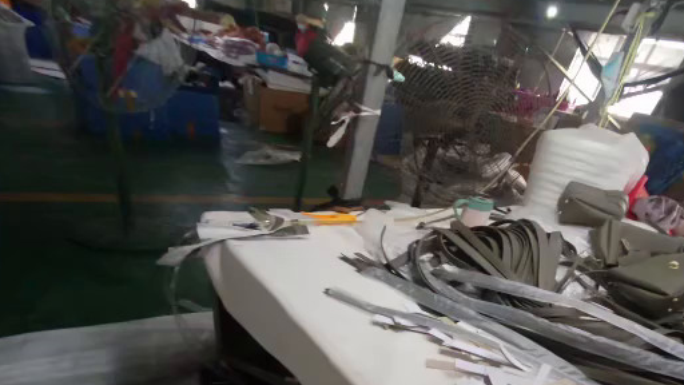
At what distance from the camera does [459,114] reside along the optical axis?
1536 millimetres

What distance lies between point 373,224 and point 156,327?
2.889ft

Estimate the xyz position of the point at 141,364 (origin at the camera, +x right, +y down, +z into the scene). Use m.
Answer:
(-0.588, 0.669, 1.327)

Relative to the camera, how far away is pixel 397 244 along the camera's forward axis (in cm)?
101.1

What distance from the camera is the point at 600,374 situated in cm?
53.2

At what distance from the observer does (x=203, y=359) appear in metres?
1.328

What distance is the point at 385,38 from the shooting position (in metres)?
1.106

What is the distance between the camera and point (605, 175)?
1.308 metres

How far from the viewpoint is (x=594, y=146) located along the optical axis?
4.209 feet

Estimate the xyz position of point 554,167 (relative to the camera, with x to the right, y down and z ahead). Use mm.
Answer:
(693, -134, 1371)

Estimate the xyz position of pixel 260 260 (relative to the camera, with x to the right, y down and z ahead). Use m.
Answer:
(-0.156, 0.178, 0.898)

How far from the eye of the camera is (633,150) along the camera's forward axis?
49.08 inches

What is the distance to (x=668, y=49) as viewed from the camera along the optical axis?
262.60 inches
